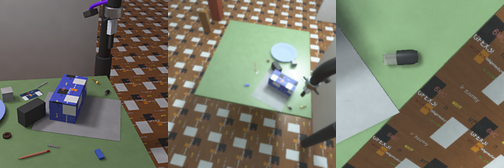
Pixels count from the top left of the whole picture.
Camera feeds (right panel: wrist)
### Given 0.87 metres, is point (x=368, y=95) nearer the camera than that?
Yes

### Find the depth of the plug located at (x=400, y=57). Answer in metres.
0.319 metres

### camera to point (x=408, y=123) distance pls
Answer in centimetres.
117.4 centimetres

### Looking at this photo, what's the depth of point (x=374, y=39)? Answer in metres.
0.322 metres

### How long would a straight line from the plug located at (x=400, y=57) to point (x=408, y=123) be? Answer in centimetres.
87.6 centimetres

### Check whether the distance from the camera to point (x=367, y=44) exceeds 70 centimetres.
No

